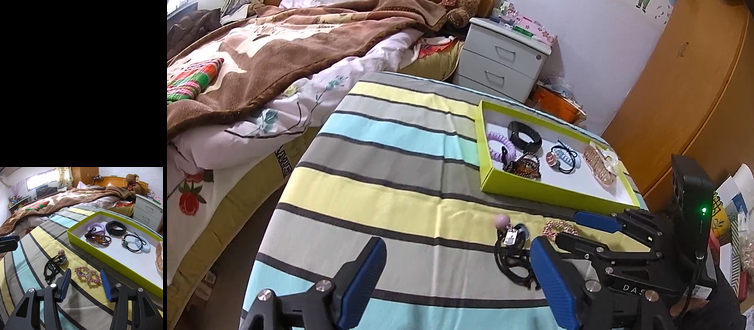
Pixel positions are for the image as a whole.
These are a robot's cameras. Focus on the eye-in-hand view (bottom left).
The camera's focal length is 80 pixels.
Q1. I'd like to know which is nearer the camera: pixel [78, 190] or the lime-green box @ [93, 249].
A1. The lime-green box @ [93, 249] is in front.

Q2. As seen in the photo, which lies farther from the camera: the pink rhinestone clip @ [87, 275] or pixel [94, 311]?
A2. The pink rhinestone clip @ [87, 275] is the more distant one.

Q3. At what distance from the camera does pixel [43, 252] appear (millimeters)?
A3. Close to 182 mm.

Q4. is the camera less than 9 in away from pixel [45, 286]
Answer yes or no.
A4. Yes.

